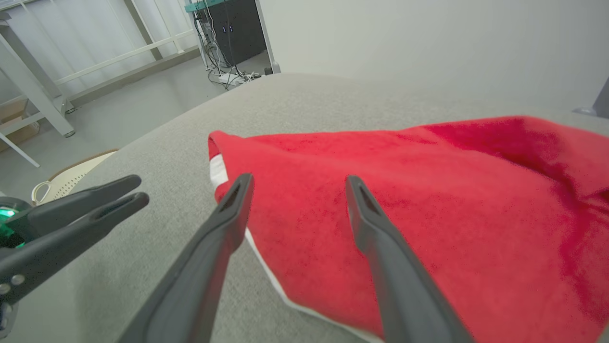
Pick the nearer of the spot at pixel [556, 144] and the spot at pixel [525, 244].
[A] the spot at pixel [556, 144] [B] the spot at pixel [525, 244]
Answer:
[B] the spot at pixel [525, 244]
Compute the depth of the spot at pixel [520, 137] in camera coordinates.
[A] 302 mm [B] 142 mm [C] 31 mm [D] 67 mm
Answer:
[B] 142 mm
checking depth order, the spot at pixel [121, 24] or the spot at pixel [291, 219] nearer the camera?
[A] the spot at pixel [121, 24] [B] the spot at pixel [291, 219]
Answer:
[B] the spot at pixel [291, 219]
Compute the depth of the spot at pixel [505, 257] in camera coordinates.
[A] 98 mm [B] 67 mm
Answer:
[A] 98 mm
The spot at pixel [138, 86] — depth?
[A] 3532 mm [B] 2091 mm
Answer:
[B] 2091 mm
